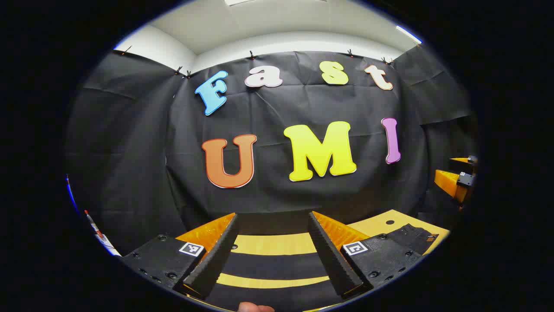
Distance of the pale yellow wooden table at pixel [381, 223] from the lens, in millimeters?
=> approx. 476 mm
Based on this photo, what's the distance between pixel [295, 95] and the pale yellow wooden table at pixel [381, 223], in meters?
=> approx. 0.878 m
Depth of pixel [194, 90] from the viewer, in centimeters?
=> approx. 74.4 cm
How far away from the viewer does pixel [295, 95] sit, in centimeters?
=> approx. 64.7 cm
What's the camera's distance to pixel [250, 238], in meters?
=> approx. 0.593 m
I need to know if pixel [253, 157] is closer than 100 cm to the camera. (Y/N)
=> Y
